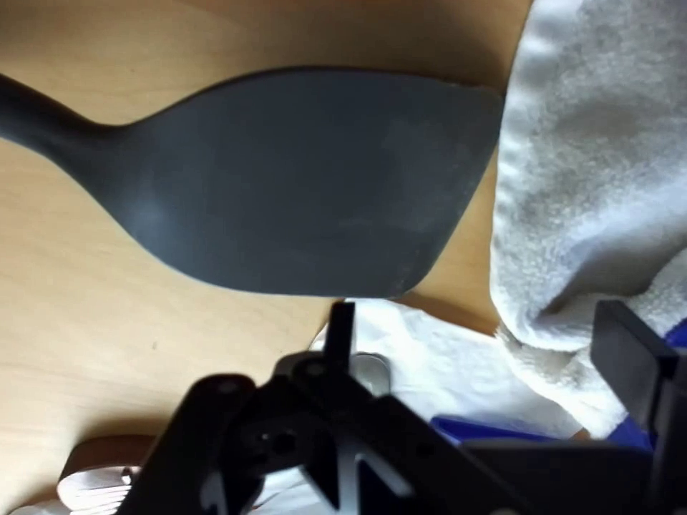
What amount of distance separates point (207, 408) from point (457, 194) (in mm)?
122

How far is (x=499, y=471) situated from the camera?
3.16 inches

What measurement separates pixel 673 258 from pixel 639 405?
64mm

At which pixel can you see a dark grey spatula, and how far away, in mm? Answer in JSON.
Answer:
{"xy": [306, 183], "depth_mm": 166}

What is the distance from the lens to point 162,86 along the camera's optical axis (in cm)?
17.2

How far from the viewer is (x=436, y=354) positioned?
0.796ft

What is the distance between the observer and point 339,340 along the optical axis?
0.442 feet

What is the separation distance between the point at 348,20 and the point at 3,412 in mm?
243

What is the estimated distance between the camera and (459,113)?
0.168 meters

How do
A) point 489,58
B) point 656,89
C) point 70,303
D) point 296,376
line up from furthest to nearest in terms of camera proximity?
point 70,303, point 489,58, point 656,89, point 296,376

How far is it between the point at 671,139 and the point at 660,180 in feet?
0.039

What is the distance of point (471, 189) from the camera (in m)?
0.192

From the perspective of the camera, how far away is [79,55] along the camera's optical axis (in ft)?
0.544

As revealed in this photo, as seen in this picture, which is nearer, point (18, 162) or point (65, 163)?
point (65, 163)

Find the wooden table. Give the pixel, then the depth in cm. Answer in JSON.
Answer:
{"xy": [84, 279], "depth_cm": 21.7}

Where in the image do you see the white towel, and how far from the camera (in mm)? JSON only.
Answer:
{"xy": [615, 157], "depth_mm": 148}

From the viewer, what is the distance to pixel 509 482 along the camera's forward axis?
77mm

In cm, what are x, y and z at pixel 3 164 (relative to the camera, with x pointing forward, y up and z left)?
(18.7, 3.2, 11.5)

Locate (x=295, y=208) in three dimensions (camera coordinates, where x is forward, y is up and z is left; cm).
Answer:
(17.1, 1.6, 1.5)

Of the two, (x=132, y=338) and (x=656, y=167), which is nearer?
(x=656, y=167)
